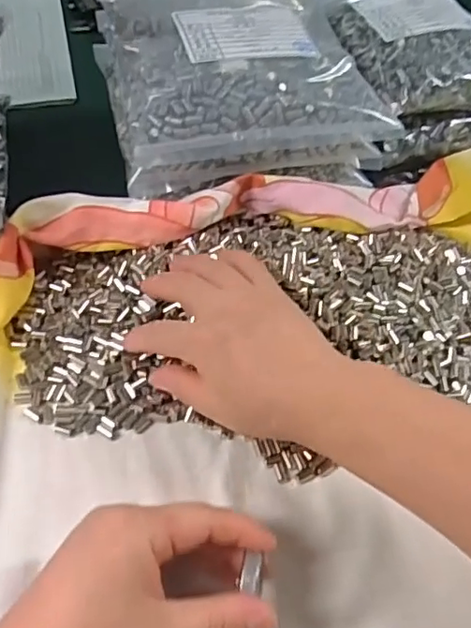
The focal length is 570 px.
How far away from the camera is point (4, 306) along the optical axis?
365 mm

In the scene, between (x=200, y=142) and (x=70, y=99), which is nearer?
(x=200, y=142)

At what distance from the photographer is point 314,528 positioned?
0.319 m

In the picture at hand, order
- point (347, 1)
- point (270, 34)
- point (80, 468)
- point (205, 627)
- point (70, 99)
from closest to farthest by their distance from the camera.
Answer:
point (205, 627), point (80, 468), point (270, 34), point (347, 1), point (70, 99)

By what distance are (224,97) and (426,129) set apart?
7.04 inches

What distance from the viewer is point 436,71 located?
42.6 centimetres

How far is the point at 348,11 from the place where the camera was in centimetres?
47.8

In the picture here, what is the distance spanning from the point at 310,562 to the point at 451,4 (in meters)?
0.471

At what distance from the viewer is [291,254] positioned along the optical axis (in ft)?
1.280

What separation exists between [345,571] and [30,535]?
0.561 feet

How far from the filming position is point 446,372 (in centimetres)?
37.4

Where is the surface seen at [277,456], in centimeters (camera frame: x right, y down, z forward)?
(2.5, 8.5, 34.0)

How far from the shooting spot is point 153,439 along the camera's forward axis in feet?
1.135

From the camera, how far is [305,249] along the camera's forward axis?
15.67 inches

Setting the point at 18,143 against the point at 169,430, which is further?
the point at 18,143

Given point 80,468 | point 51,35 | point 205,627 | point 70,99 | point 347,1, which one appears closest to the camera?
point 205,627

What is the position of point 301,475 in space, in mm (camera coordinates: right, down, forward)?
(39, 95, 335)

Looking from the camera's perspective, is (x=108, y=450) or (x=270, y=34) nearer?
(x=108, y=450)

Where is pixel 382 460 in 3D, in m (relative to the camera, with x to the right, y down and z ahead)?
(0.072, 0.072, 0.279)

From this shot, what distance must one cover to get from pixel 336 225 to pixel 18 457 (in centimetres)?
26.6

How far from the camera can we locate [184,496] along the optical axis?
12.81 inches

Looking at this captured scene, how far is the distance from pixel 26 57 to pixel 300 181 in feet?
1.133

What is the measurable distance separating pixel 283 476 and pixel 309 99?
9.93 inches
